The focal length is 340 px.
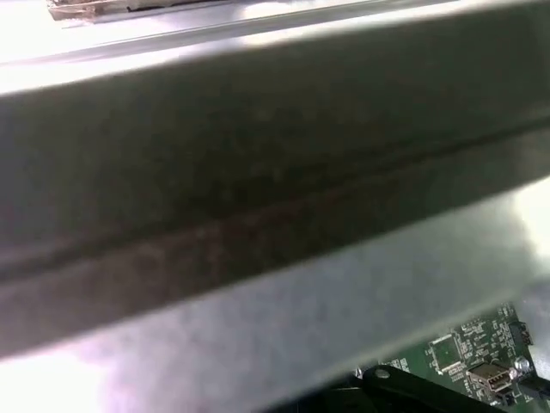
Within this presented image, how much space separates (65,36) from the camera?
0.603 ft

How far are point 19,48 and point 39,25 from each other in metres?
0.017

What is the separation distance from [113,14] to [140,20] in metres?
0.014

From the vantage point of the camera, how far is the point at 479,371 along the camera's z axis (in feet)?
0.597

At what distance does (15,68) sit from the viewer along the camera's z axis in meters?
0.175

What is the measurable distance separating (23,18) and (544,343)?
35.7 centimetres

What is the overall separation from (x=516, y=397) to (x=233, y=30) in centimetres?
26.6

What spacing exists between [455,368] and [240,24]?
0.232 meters

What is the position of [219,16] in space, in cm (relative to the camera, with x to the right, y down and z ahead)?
(-3.2, -11.7, 20.3)

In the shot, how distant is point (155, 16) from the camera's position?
0.643 ft

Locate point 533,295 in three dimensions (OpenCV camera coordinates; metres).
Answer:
(0.166, 0.054, 0.216)

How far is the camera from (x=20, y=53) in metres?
0.177

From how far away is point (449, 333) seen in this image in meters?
0.185

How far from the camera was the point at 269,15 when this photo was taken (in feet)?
0.683

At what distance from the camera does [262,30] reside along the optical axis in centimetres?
20.6

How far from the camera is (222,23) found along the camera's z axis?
203 millimetres

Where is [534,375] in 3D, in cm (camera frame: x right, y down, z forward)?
(14.8, 9.3, 19.1)
